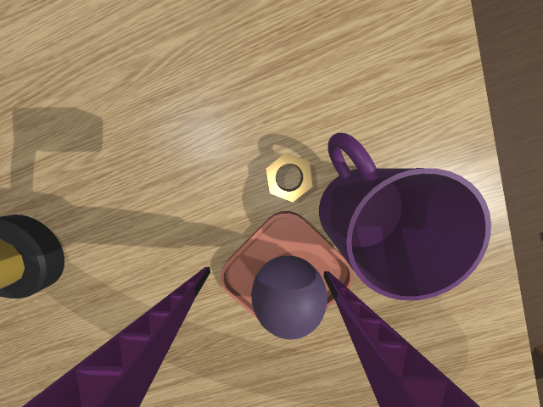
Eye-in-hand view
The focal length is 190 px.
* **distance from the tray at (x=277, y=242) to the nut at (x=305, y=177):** 7.5 centimeters
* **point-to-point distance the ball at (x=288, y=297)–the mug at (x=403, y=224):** 13.0 centimeters
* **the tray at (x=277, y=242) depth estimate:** 19.6 centimeters
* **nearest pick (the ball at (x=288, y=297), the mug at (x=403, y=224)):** the ball
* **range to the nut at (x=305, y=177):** 16.6 centimeters
